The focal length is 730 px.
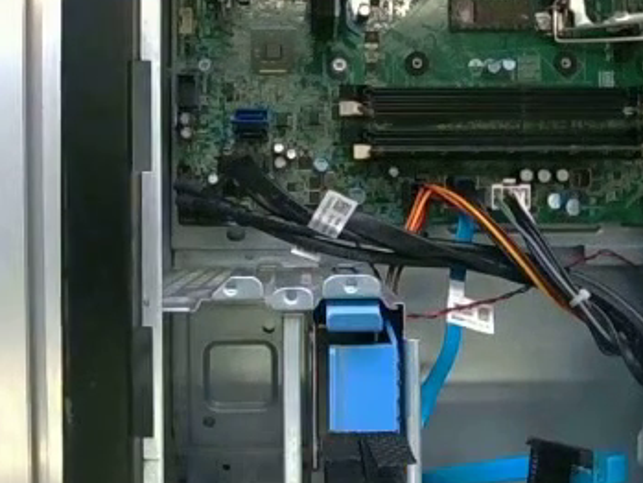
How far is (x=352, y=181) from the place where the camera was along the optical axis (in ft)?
1.178

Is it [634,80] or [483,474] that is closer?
[483,474]

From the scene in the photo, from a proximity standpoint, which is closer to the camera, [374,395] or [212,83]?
[374,395]

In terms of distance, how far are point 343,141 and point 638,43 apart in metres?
0.158

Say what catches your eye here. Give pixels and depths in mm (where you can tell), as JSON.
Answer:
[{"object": "disk", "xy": [360, 373], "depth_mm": 224}, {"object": "blue wire", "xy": [439, 382]}]

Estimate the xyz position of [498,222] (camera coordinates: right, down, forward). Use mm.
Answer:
(82, -9, 339)

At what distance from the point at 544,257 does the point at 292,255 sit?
0.114 meters

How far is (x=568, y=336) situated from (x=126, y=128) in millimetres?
272

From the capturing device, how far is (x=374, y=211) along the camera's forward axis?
36.1 centimetres

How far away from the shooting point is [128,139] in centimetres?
20.2

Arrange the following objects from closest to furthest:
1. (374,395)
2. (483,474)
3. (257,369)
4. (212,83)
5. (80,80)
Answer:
(80,80)
(374,395)
(483,474)
(212,83)
(257,369)

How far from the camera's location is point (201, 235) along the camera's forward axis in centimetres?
36.8

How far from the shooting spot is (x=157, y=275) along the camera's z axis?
0.689 ft

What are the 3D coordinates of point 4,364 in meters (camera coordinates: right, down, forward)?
(-0.163, 0.063, 0.380)

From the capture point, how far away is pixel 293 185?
357 millimetres

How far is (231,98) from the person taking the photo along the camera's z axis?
0.355 meters

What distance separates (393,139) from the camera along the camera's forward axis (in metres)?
0.347

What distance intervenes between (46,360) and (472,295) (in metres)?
0.219
